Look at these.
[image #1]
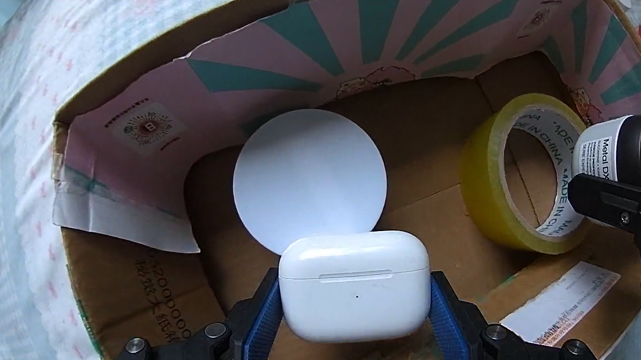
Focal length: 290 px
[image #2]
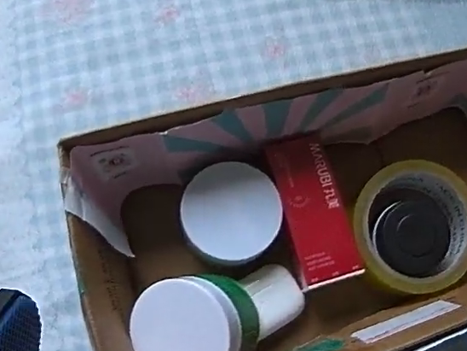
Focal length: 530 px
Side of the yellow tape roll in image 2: right.
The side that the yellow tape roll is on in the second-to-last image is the right.
